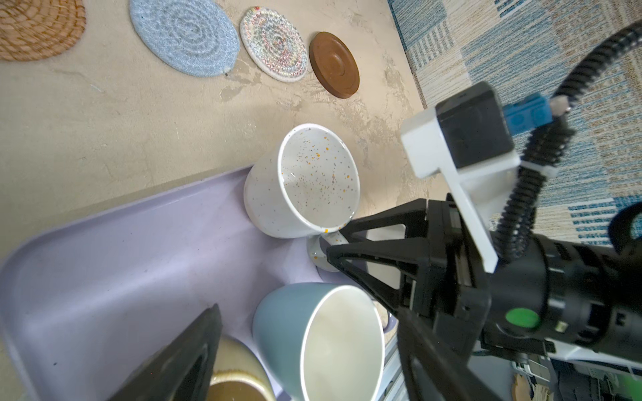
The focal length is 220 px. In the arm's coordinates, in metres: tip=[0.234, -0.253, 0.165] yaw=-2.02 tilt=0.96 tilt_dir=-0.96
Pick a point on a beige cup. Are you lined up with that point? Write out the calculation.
Beige cup: pixel (239, 380)
Spot straight below the gripper: (212, 298)
Gap right in the image ≈ -0.003 m
Gap up in the image ≈ -0.036 m
Image right, in the arm's axes = (cos(yaw), sin(yaw)) = (cos(-2.02), sin(-2.02)) = (-0.434, -0.901)
Image up, in the arm's axes = (-sin(yaw), cos(yaw)) = (0.901, -0.434)
Move = gap right × image right + gap up × image up = -0.003 × (-0.434, -0.901) + (-0.036) × (0.901, -0.434) = (-0.031, 0.018) m
Target = tip + move = (0.234, -0.253) + (-0.031, 0.018) = (0.203, -0.235) m
Length of the move = √((-0.031)² + 0.018²) = 0.036 m
Lined up (within 0.02 m)? 0.036 ≥ 0.02, so no
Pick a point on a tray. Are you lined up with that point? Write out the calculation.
Tray: pixel (105, 286)
Spot straight below the gripper: (212, 298)
Gap right in the image ≈ -0.079 m
Gap up in the image ≈ 0.011 m
Image right, in the arm's axes = (cos(yaw), sin(yaw)) = (cos(-2.02), sin(-2.02)) = (-0.434, -0.901)
Image up, in the arm's axes = (-sin(yaw), cos(yaw)) = (0.901, -0.434)
Move = gap right × image right + gap up × image up = -0.079 × (-0.434, -0.901) + 0.011 × (0.901, -0.434) = (0.044, 0.066) m
Target = tip + move = (0.234, -0.253) + (0.044, 0.066) = (0.278, -0.187) m
Length of the move = √(0.044² + 0.066²) = 0.079 m
Lined up (within 0.02 m)? 0.079 ≥ 0.02, so no
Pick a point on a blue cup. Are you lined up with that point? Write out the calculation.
Blue cup: pixel (304, 344)
Spot straight below the gripper: (212, 298)
Gap right in the image ≈ 0.030 m
Gap up in the image ≈ -0.020 m
Image right, in the arm's axes = (cos(yaw), sin(yaw)) = (cos(-2.02), sin(-2.02)) = (-0.434, -0.901)
Image up, in the arm's axes = (-sin(yaw), cos(yaw)) = (0.901, -0.434)
Move = gap right × image right + gap up × image up = 0.030 × (-0.434, -0.901) + (-0.020) × (0.901, -0.434) = (-0.031, -0.018) m
Target = tip + move = (0.234, -0.253) + (-0.031, -0.018) = (0.203, -0.271) m
Length of the move = √((-0.031)² + (-0.018)²) = 0.036 m
Lined up (within 0.02 m)? 0.036 ≥ 0.02, so no
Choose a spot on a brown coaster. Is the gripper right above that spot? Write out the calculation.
Brown coaster: pixel (333, 61)
Spot straight below the gripper: (212, 298)
Gap right in the image ≈ 0.150 m
Gap up in the image ≈ 0.347 m
Image right, in the arm's axes = (cos(yaw), sin(yaw)) = (cos(-2.02), sin(-2.02)) = (-0.434, -0.901)
Image up, in the arm's axes = (-sin(yaw), cos(yaw)) = (0.901, -0.434)
Move = gap right × image right + gap up × image up = 0.150 × (-0.434, -0.901) + 0.347 × (0.901, -0.434) = (0.248, -0.286) m
Target = tip + move = (0.234, -0.253) + (0.248, -0.286) = (0.482, -0.539) m
Length of the move = √(0.248² + (-0.286)²) = 0.379 m
Lined up (within 0.02 m)? 0.379 ≥ 0.02, so no
